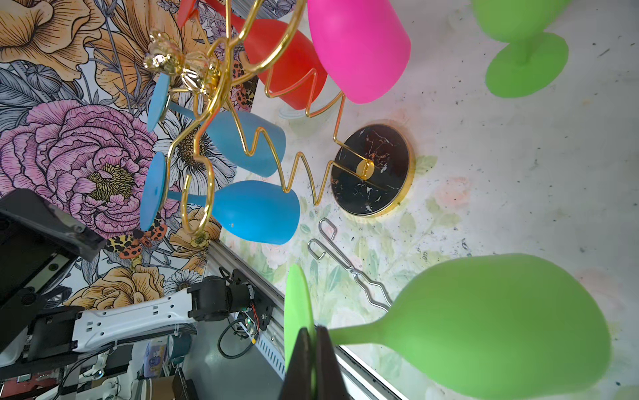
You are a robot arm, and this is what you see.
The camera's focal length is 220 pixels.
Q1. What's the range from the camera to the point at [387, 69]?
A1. about 0.227 meters

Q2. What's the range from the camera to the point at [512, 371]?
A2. about 0.109 meters

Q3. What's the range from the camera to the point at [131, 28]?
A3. about 0.560 meters

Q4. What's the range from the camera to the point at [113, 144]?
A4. about 0.583 meters

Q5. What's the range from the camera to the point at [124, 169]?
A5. about 0.609 meters

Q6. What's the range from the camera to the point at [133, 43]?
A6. about 0.567 meters

